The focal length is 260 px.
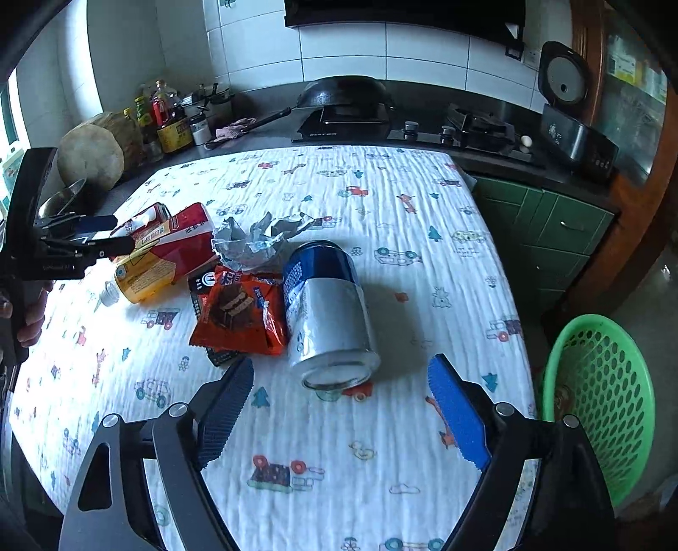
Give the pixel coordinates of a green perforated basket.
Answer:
[602,403]

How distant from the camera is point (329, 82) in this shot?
609 millimetres

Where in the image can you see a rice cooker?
[572,114]

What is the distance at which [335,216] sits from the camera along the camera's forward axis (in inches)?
13.44

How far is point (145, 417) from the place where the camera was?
0.579ft

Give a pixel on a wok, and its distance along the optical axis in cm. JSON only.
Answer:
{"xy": [343, 95], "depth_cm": 61.6}

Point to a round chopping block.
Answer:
[91,156]

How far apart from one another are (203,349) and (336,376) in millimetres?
142

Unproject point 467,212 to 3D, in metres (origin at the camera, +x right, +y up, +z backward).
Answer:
(0.192, 0.113, -0.343)

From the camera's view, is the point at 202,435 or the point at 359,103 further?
the point at 359,103

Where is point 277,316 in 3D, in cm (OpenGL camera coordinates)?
(-4.8, -2.3, -20.6)

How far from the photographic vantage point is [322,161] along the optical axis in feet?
1.513

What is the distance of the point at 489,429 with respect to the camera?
0.062 meters

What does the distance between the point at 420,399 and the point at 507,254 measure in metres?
0.754

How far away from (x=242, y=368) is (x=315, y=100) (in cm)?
81.9

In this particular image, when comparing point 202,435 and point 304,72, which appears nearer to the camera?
point 202,435

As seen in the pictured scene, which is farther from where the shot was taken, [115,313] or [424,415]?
[115,313]

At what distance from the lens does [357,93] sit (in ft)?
2.014

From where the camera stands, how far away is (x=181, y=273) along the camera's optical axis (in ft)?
0.885

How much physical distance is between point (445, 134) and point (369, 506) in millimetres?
789

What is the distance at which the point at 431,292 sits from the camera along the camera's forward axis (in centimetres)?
25.5
